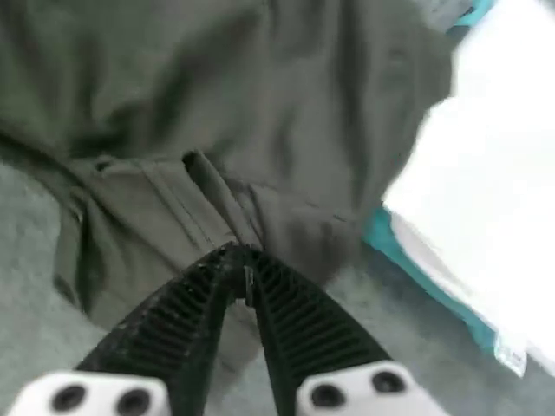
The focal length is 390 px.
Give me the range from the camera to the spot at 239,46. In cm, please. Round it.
about 19cm
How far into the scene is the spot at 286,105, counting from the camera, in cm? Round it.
about 20cm
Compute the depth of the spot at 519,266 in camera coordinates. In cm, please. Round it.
about 19cm
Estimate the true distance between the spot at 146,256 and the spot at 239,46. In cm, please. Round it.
about 11cm
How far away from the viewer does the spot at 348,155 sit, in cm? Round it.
about 20cm
